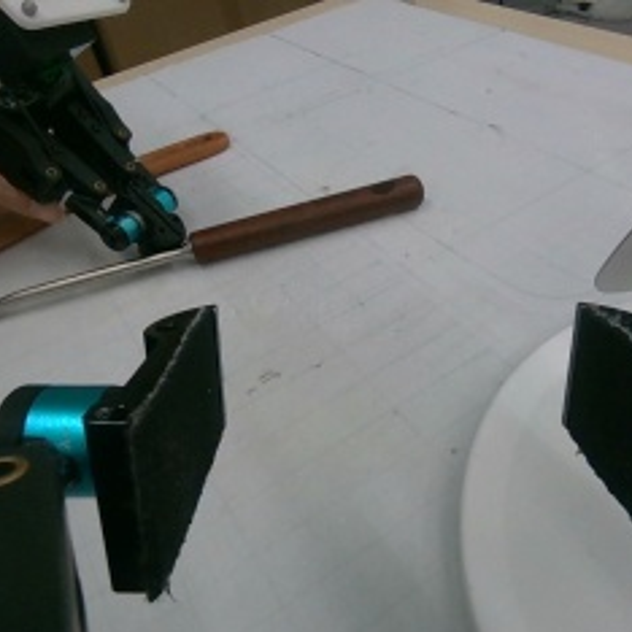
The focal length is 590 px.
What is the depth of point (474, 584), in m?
0.162
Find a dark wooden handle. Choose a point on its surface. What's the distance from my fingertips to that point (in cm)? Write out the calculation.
Where the fingertips would meet: pixel (382, 367), depth ~ 11.2 cm
Dark wooden handle: pixel (282, 225), depth ~ 30.6 cm
Forward = object depth - fingertip depth = 30.6 - 11.2 = 19.4 cm
Right of the fingertips ~ -3.6 cm
Down from the fingertips ~ -6.0 cm
Distance = sqrt(forward**2 + right**2 + down**2) = sqrt(19.4**2 + (-3.6)**2 + (-6.0)**2) = 20.6 cm
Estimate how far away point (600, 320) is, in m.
0.093
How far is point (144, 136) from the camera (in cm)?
44.6
